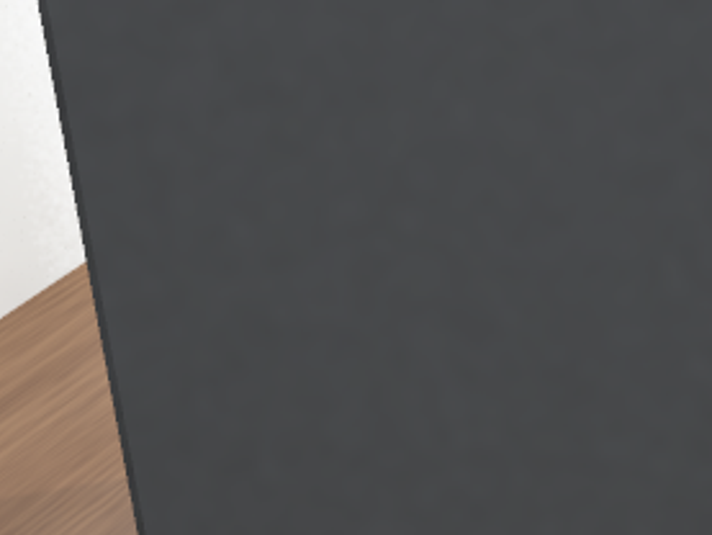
Say the depth of the surface at [687, 248]. In inches, please. Number only. 25.9
i need the depth for the surface at [610, 279]
In inches, please. Number only. 26.2
What's the as-the-crow-flies distance from the surface at [417, 81] to the surface at [613, 150]? In inches, please. Number only. 2.4
Estimate the distance between the camera and the surface at [613, 150]. In inches, please. Number only. 25.1
The surface at [571, 207] — depth? In inches, please. Number only. 25.5
I want to know how far the surface at [661, 207] is from the surface at [571, 207]. In inches, please. Number only. 1.1
